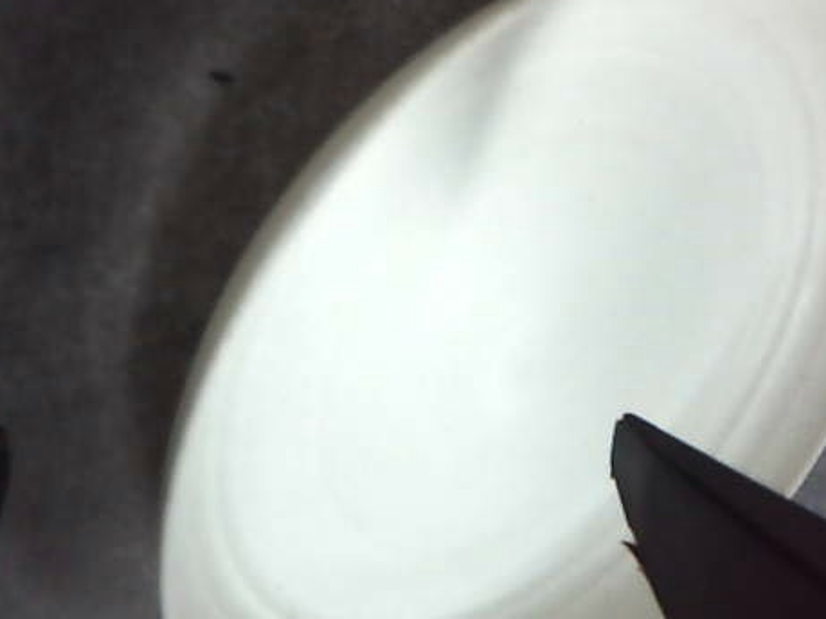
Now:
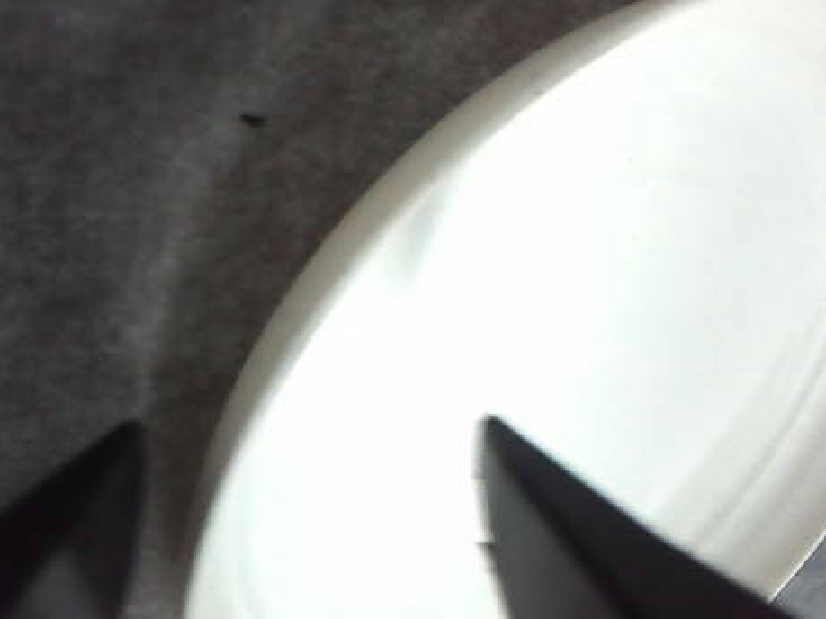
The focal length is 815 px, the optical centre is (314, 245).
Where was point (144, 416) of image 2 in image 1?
[128, 359]
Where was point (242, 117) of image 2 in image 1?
[212, 75]
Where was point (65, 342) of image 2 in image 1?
[53, 284]
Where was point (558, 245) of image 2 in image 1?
[517, 205]
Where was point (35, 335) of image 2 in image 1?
[24, 276]
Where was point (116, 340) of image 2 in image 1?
[100, 284]
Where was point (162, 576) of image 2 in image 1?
[147, 519]
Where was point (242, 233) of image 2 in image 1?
[215, 184]
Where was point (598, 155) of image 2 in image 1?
[550, 118]
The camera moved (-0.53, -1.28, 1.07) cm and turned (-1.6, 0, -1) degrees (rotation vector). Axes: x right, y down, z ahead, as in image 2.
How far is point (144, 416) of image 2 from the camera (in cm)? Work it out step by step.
Same point in image 1: (128, 359)
Lens distortion: small
With the camera's turn undone = (128, 359) rotated by (1.6, 0, 1) degrees = (127, 333)
Disparity in y = 333 - 416 = -83 px
Pixels from centre = 333 - 245 = 88 px
Depth = (focal length * move down - pixels from centre * move ahead) / disparity = (815 * (-1.28) - 88 * 1.07) / (-83) = (-1043.2 - 94.16) / (-83) = -1137.36 / (-83) = 13.7 cm
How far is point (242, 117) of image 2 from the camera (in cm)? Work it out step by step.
Same point in image 1: (212, 75)
Lens distortion: small
With the camera's turn undone = (212, 75) rotated by (1.6, 0, 1) degrees = (215, 49)
Disparity in y = 49 - 117 = -68 px
Pixels from centre = 49 - 245 = -196 px
Depth = (focal length * move down - pixels from centre * move ahead) / disparity = (815 * (-1.28) - (-196) * 1.07) / (-68) = (-1043.2 - (-209.72)) / (-68) = -833.48 / (-68) = 12.3 cm
